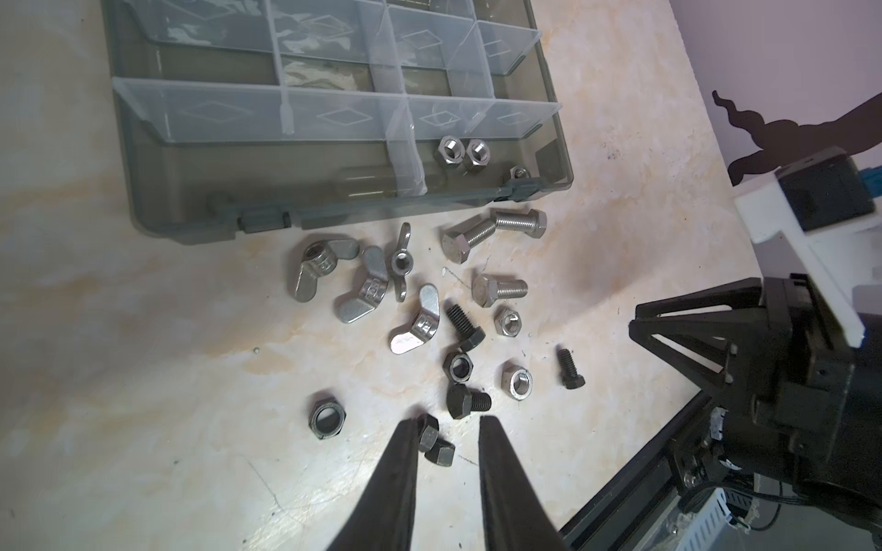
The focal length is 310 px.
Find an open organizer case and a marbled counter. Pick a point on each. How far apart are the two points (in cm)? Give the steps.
Open organizer case: pixel (157, 190), depth ≈ 17.0 cm
Marbled counter: pixel (143, 358), depth ≈ 17.3 cm
Gap across the image ≈ 8.8 cm
Depth gap = 17.3 - 17.0 = 0.3 cm
Distance = sqrt(gap across the image^2 + depth gap^2) = sqrt(8.8^2 + 0.3^2) = 8.8 cm
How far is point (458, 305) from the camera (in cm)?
24.7
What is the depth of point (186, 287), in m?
0.185
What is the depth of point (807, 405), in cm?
17.1
